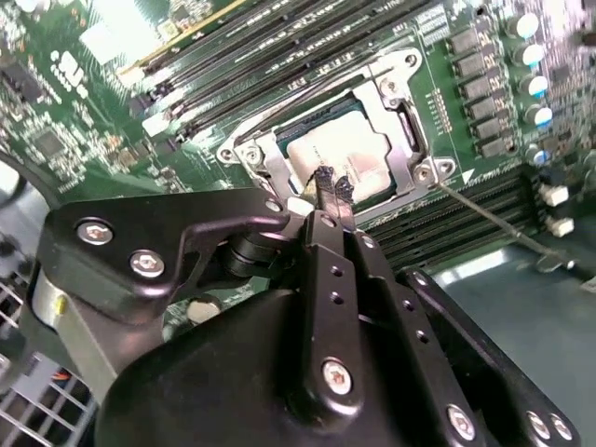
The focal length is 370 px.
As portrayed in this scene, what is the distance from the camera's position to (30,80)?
0.535 feet

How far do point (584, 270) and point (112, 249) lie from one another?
0.677 feet

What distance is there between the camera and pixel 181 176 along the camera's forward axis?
0.615 ft

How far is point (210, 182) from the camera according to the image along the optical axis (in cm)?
18.9

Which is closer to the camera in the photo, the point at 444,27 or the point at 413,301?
the point at 413,301

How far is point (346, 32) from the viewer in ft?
0.50

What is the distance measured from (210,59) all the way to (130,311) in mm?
123

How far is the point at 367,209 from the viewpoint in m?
0.19

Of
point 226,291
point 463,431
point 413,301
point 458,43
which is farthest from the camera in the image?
point 226,291

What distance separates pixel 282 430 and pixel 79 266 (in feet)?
0.15

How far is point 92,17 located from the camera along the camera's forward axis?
0.496ft

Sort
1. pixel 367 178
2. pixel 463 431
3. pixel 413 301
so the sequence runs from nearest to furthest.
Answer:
pixel 463 431 → pixel 413 301 → pixel 367 178

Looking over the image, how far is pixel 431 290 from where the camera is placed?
0.380 ft

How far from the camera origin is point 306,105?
168 mm

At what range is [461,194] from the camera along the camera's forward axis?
7.46 inches

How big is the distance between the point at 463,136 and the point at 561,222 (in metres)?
0.07

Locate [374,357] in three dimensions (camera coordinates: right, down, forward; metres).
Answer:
(0.017, 0.030, 0.081)

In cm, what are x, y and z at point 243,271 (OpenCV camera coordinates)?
(-1.6, 1.5, 10.9)

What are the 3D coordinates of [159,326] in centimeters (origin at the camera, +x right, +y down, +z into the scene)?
(-2.7, 2.1, 7.2)

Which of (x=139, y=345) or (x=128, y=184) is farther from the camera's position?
(x=128, y=184)

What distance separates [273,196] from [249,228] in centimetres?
1.8

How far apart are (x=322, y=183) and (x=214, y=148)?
60mm

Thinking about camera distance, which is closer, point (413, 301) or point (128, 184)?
point (413, 301)
